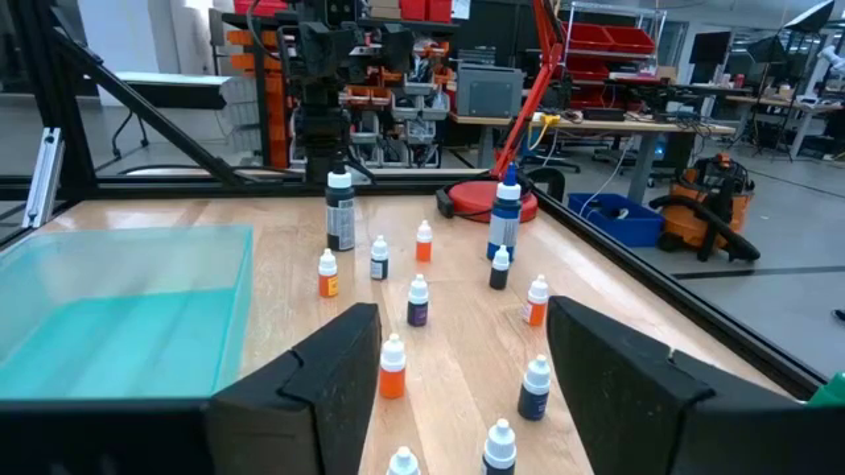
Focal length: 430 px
Seen in this image, does the gripper lie left or right of the white cap at 499,446?
left

Do the jaws appear to the right of the bottle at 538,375? Reply YES or NO.
NO

fingertips short of the white cap at 499,446 after moving the gripper 160 millimeters forward? Reply YES or NO.
NO

